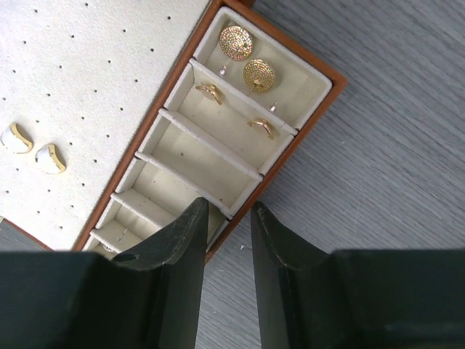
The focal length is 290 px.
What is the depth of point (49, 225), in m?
0.155
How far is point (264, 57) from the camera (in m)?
0.124
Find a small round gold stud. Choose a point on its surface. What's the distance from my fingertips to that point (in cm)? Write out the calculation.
Where the fingertips would meet: at (228, 208), depth ≈ 14.9 cm
Small round gold stud: at (236, 43), depth ≈ 12.1 cm
Forward = object depth - fingertip depth = 12.1 - 14.9 = -2.8 cm
Right of the fingertips ≈ 0.4 cm
Down from the fingertips ≈ -7.3 cm
Straight-line distance = √(forward² + right² + down²) = √((-2.8)² + 0.4² + (-7.3)²) = 7.8 cm
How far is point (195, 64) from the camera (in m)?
0.121
